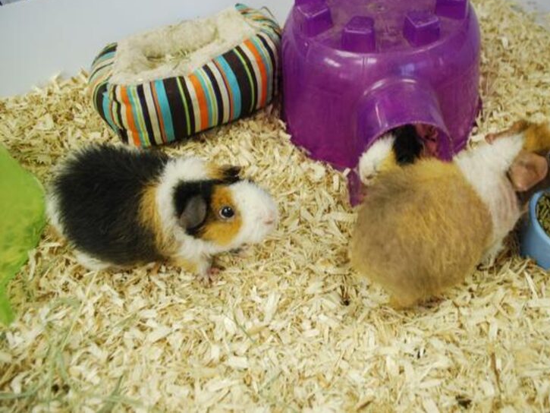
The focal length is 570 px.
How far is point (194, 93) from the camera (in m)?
0.685
